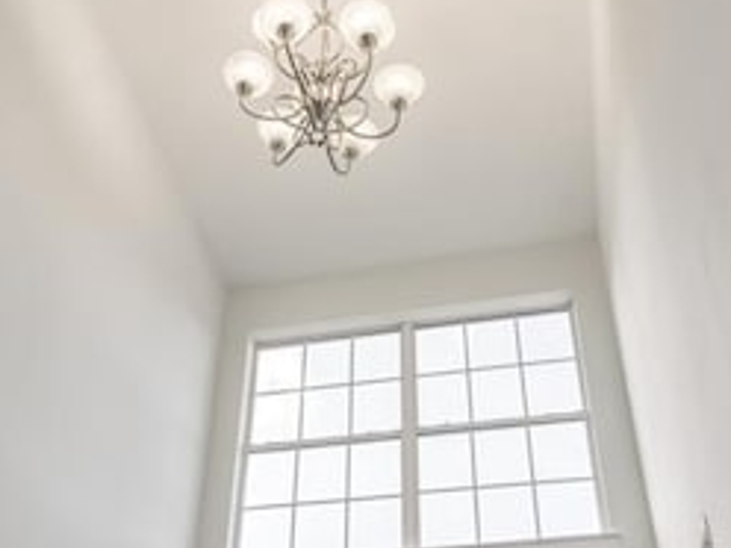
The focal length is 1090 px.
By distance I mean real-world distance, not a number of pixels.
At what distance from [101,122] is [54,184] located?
691 millimetres

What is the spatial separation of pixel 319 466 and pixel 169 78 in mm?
2146

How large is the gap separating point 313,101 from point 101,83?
1.26 m

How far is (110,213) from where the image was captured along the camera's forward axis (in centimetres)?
491

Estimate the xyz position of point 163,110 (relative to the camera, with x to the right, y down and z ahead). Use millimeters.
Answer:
(-1027, -819, 5494)

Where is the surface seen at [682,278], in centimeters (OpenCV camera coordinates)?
(93, 2, 332)

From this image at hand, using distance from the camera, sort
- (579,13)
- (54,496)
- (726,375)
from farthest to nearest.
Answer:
(579,13), (54,496), (726,375)

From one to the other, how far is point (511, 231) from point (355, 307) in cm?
98

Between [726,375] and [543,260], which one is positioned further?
[543,260]

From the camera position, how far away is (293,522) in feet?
18.1

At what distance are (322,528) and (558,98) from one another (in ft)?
7.99

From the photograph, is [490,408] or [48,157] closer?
[48,157]

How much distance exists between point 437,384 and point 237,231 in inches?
56.4

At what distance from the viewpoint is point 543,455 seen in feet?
18.0

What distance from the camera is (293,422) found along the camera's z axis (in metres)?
5.98

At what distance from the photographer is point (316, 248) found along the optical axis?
20.7 ft

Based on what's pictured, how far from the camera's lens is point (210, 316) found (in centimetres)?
622

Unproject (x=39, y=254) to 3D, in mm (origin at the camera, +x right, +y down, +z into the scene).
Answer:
(-1260, -72, 4124)

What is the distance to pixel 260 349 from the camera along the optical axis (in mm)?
6380

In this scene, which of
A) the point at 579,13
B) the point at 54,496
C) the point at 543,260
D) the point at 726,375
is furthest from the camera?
the point at 543,260

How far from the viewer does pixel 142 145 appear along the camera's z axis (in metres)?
5.48

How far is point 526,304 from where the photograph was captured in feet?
20.0

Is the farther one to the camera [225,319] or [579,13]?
[225,319]
